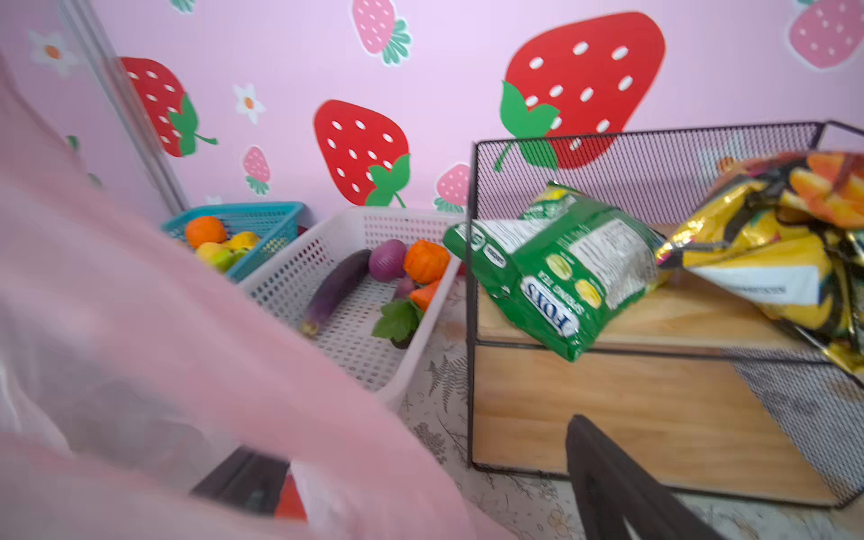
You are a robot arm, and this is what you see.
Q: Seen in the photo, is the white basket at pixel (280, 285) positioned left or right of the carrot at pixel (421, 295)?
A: Left.
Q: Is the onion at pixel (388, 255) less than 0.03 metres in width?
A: No.
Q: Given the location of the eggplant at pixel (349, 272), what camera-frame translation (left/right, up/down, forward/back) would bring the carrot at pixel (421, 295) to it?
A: Left 0.122 metres, up 0.024 metres and forward 0.107 metres.
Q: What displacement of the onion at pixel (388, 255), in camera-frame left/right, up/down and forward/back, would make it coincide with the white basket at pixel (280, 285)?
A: Left 0.148 metres, down 0.042 metres and back 0.062 metres.
